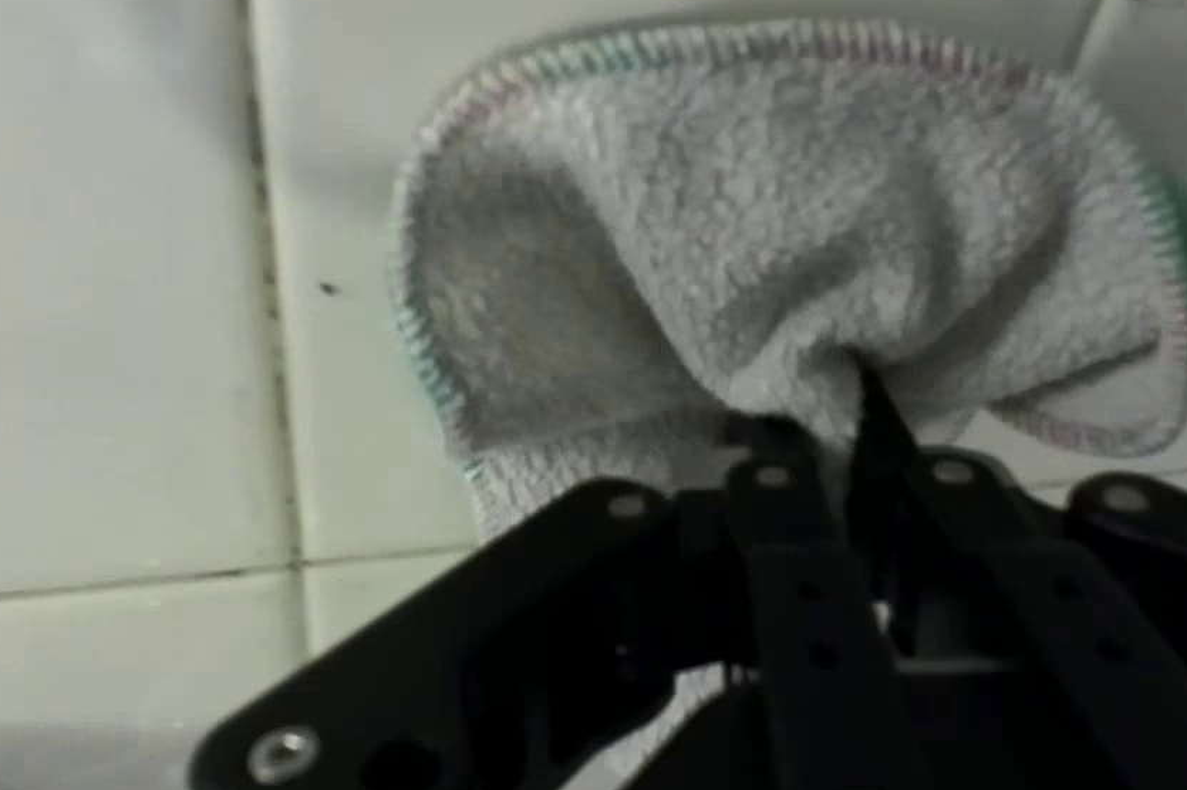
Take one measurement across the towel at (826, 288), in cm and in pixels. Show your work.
Physical size ≈ 5.9 cm
Endpoints: (793, 20), (847, 452)
Apparent size = √((847 - 793)² + (452 - 20)²) = 435 px
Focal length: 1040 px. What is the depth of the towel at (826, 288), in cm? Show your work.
Distance = focal length · physical size / apparent size = 1040 · 5.9 / 435 = 14.1 cm
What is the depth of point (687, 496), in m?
0.131
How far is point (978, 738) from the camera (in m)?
0.087
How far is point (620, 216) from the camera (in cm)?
14.2
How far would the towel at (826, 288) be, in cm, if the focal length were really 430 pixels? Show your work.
Distance = focal length · physical size / apparent size = 430 · 5.9 / 435 = 5.8 cm
